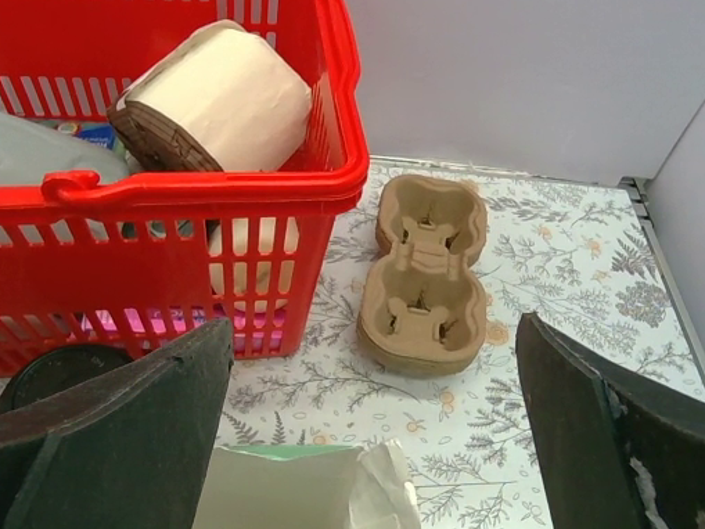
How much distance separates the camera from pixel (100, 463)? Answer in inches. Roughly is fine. 3in
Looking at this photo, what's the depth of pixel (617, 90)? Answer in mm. 600mm
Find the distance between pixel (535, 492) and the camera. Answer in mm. 432mm
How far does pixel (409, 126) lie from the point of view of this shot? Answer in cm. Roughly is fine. 65cm
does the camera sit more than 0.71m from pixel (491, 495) no
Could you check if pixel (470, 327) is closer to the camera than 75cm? yes
